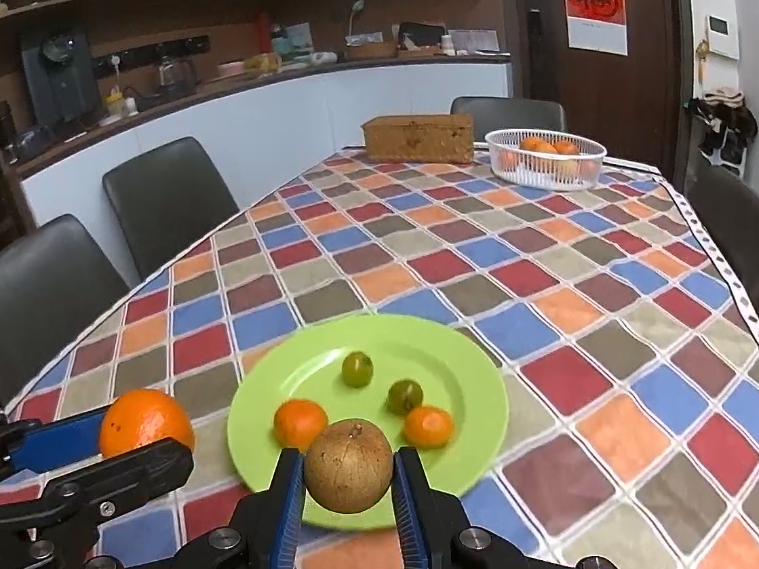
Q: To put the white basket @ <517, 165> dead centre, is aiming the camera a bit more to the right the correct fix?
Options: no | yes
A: yes
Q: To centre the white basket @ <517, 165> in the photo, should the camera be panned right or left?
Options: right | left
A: right
